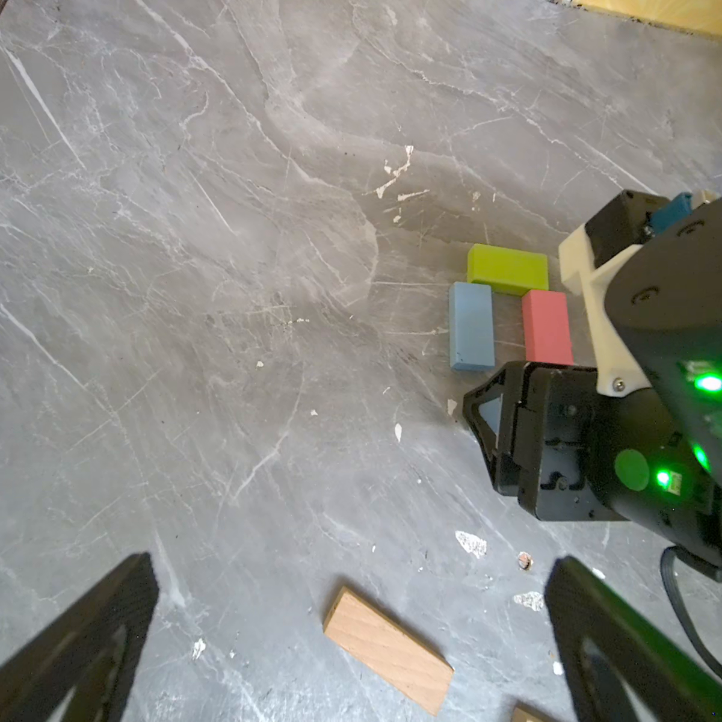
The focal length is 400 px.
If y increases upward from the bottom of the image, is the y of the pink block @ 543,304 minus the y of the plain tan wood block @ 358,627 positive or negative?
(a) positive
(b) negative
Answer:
(a) positive
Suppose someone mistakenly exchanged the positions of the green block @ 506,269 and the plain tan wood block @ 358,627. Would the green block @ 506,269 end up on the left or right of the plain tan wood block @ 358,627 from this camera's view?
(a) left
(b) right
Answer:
(a) left
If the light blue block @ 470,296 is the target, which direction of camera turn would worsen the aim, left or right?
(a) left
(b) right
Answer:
(a) left
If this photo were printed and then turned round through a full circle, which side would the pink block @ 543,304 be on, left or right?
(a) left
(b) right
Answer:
(b) right
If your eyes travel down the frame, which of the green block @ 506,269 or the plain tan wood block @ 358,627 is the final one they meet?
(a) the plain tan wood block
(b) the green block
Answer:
(a) the plain tan wood block
